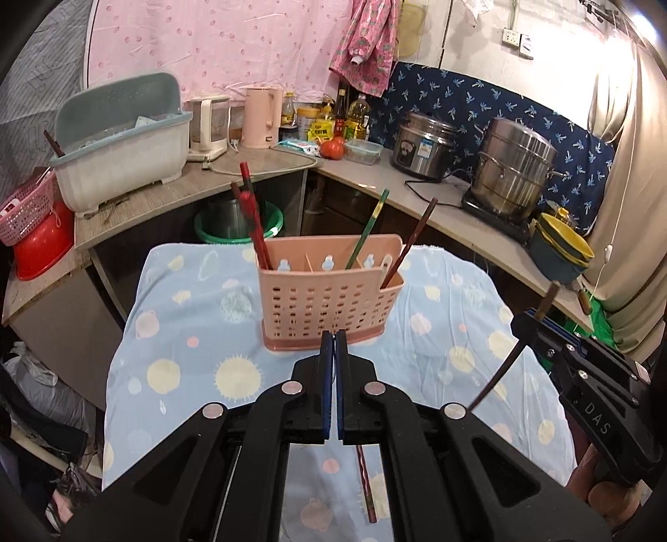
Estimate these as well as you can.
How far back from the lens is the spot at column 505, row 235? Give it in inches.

29

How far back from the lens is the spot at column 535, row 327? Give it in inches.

5

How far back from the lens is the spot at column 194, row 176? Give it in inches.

24

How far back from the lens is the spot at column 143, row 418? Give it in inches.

8

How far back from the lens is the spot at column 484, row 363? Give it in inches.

14

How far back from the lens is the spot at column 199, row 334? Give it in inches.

13

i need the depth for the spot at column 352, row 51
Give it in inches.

34

